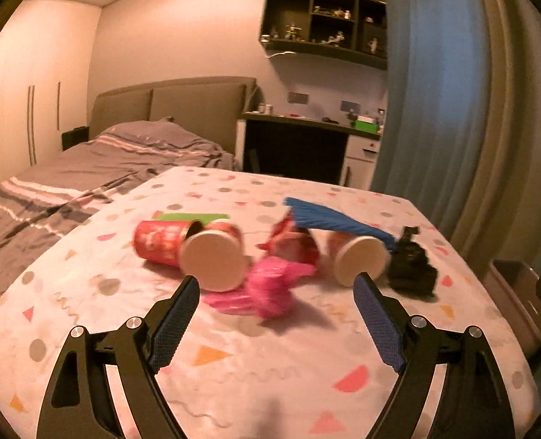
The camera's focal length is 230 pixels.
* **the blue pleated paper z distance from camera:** 260 millimetres
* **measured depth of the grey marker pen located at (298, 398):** not in view
